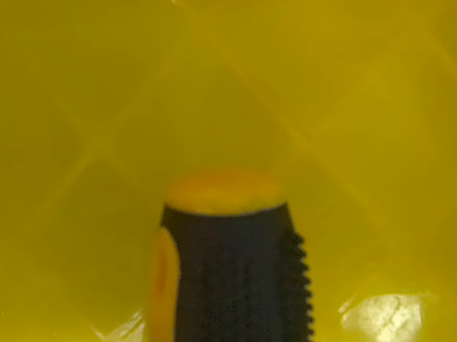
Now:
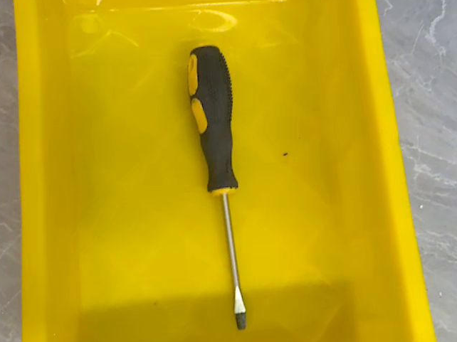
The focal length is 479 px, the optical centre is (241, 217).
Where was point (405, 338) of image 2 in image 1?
out of view
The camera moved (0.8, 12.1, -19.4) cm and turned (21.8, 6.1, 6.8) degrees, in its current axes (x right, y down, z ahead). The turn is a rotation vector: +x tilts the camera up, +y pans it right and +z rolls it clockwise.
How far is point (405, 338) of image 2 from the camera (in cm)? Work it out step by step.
In image 1: out of view, so can't triangulate
Estimated depth ≈ 22.8 cm
